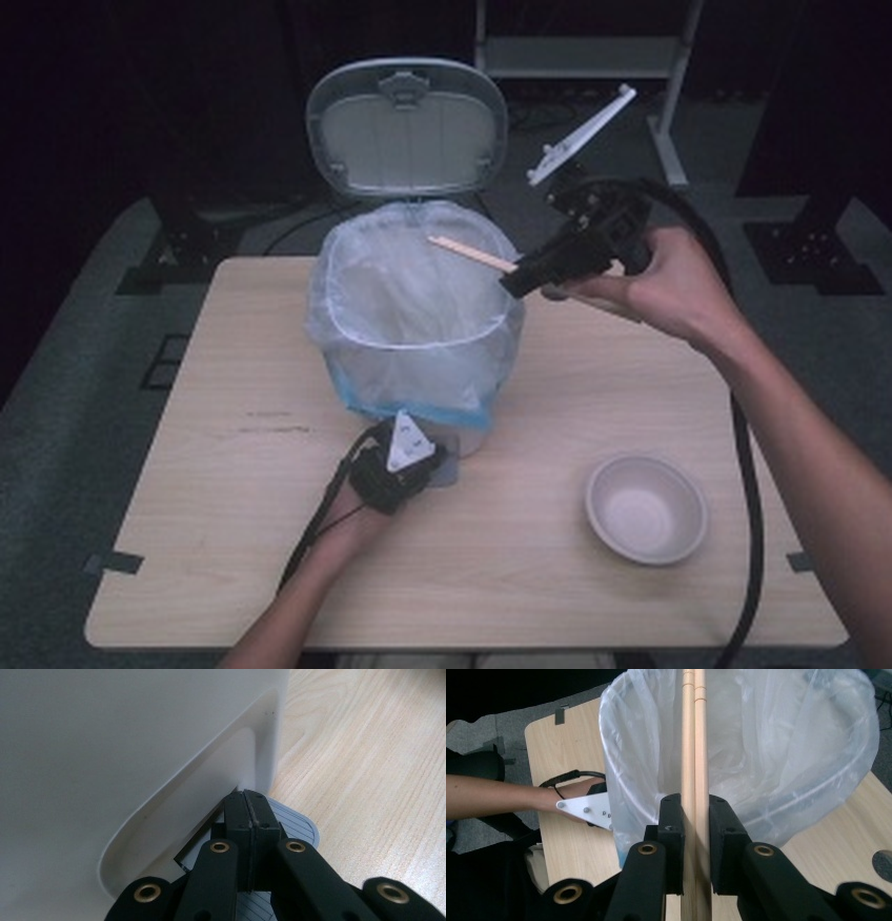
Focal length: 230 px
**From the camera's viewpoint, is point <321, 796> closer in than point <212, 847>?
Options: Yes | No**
No

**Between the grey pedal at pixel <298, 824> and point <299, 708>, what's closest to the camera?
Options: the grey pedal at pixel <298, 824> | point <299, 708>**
the grey pedal at pixel <298, 824>

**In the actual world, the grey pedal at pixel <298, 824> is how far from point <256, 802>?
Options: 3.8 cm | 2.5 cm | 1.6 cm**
3.8 cm

